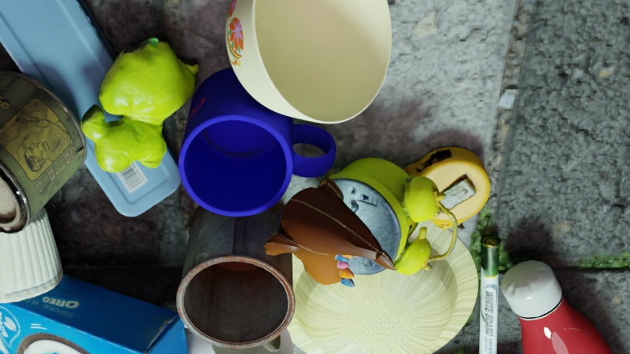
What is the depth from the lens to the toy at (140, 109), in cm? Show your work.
Edges: (167, 43), (104, 171)
Physical size parallel to the image plane ≈ 10.3 cm
Apparent size = √((167 − 104)² + (171 − 43)²) = 143 px
Focal length ≈ 750 px
Depth = focal length × physical size ÷ apparent size = 750 × 10.3 ÷ 143 = 54.0 cm
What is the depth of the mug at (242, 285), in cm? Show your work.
Edges: (235, 217), (235, 349)
Physical size parallel to the image plane ≈ 10.7 cm
Apparent size = 349 − 217 = 132 px
Depth = focal length × physical size ÷ apparent size = 750 × 10.7 ÷ 132 = 60.8 cm
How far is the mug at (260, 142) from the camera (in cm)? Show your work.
Edges: (196, 88), (326, 173)
Physical size parallel to the image plane ≈ 11.3 cm
Apparent size = √((326 − 196)² + (173 − 88)²) = 155 px
Depth = focal length × physical size ÷ apparent size = 750 × 11.3 ÷ 155 = 54.7 cm
